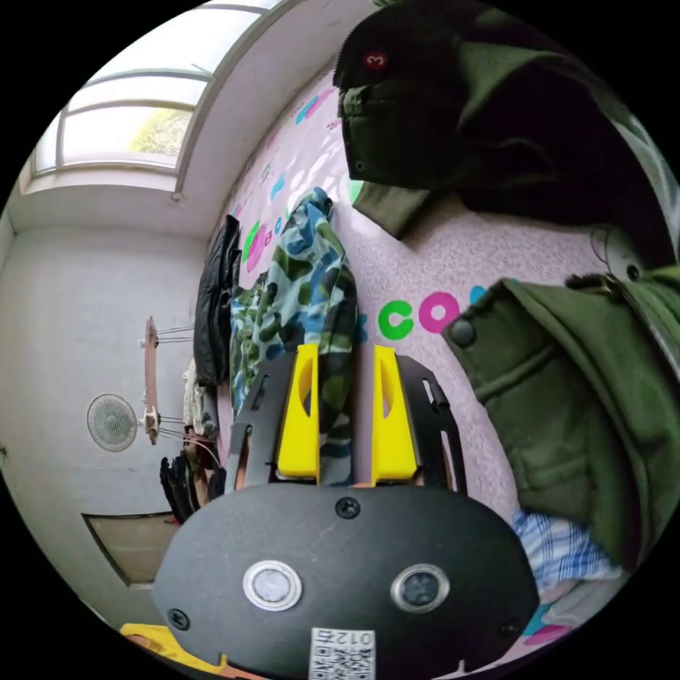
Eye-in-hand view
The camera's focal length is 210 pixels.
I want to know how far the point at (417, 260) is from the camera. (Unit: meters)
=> 0.233 metres
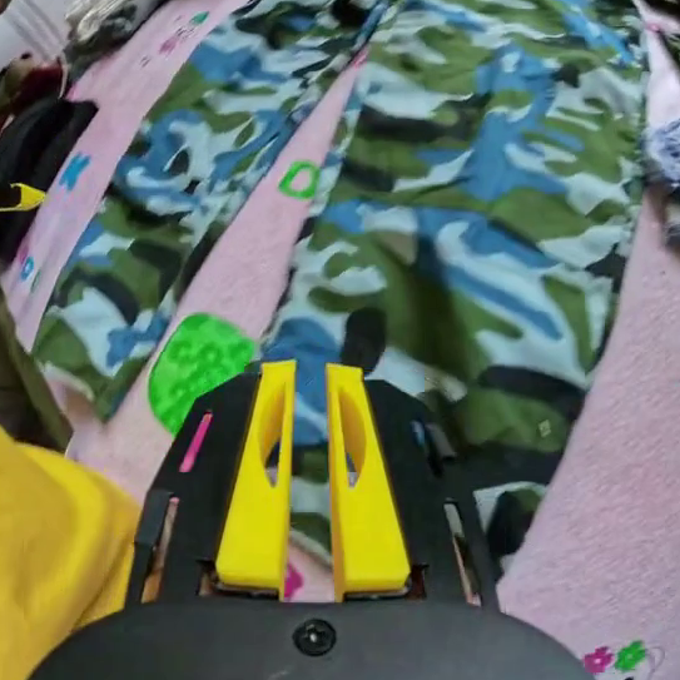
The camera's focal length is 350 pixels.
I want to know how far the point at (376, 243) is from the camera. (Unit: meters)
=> 0.262 metres
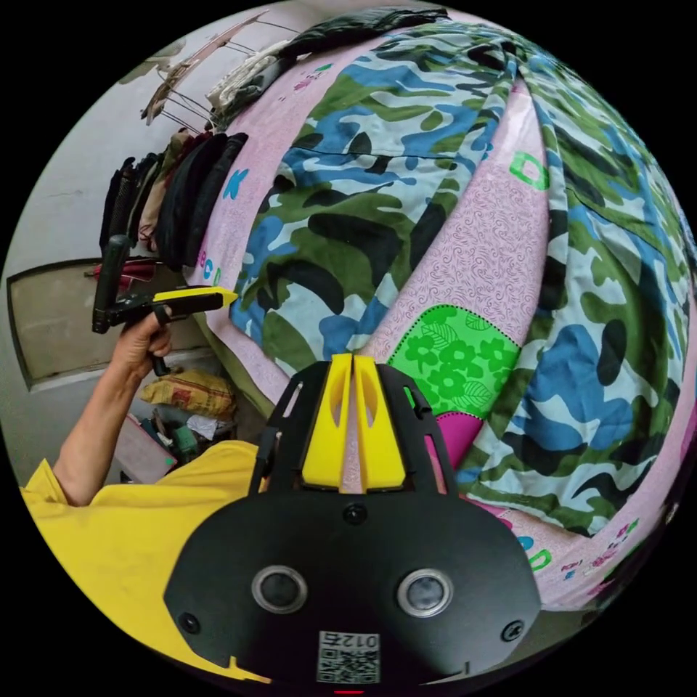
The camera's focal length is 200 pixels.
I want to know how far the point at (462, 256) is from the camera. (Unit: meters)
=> 0.140 metres
